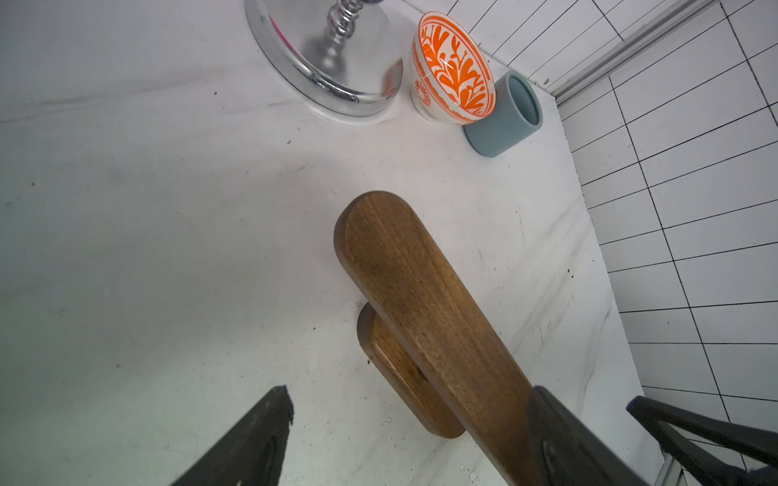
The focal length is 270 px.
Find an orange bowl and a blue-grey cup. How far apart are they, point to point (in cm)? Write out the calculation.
Orange bowl: at (444, 41), depth: about 31.3 cm
Blue-grey cup: at (514, 120), depth: about 32.0 cm
Offset in the image plane: about 11.7 cm
Depth offset = 32.0 - 31.3 = 0.7 cm
Total distance = sqrt(offset in the image plane^2 + depth offset^2) = sqrt(11.7^2 + 0.7^2) = 11.7 cm
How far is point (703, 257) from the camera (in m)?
0.491
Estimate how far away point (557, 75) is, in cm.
60.2
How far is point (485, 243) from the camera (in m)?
0.337
